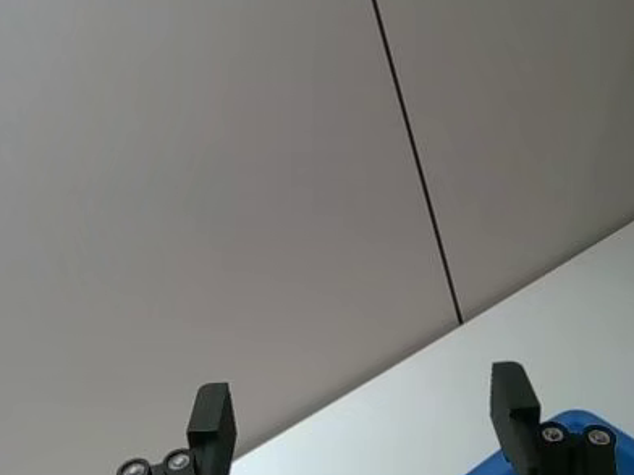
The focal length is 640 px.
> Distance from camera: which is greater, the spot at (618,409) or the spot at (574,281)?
The spot at (574,281)
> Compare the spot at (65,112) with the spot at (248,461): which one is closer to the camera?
The spot at (65,112)
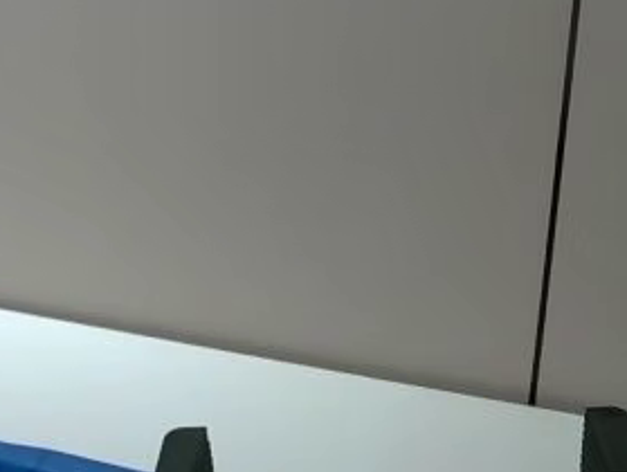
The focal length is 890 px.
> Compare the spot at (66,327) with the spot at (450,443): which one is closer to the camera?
The spot at (450,443)
